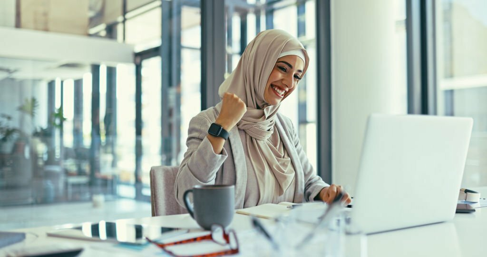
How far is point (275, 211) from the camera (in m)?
1.091
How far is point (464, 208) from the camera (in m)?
1.278
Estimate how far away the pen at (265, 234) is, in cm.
54.0
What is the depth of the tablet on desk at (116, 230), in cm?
85.3
